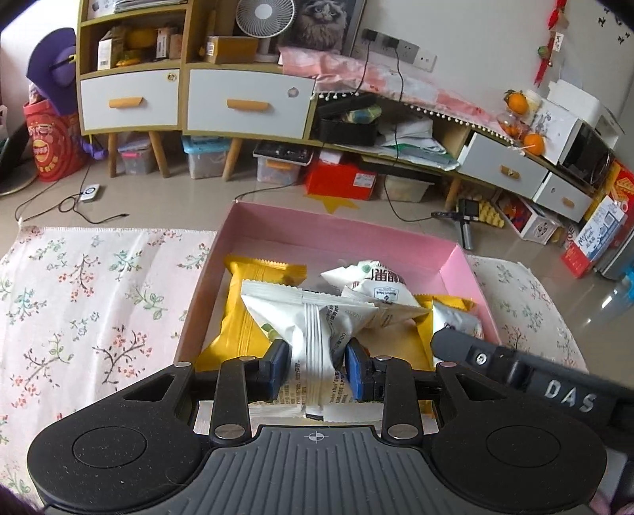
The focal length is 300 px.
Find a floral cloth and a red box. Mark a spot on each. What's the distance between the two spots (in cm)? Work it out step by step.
Floral cloth: at (79, 300), depth ≈ 20.8 cm
Red box: at (341, 180), depth ≈ 96.8 cm
Offset in the image plane ≈ 45.6 cm
Depth offset = 96.8 − 20.8 = 76.0 cm
Total distance = √(offset in the image plane² + depth offset²) = √(45.6² + 76.0²) = 88.6 cm
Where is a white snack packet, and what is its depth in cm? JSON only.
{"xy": [313, 329], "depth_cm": 13.0}
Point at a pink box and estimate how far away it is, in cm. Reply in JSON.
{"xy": [336, 234], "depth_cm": 30.8}
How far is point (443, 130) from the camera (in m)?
0.948
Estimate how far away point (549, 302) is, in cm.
36.1
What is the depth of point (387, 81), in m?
0.748
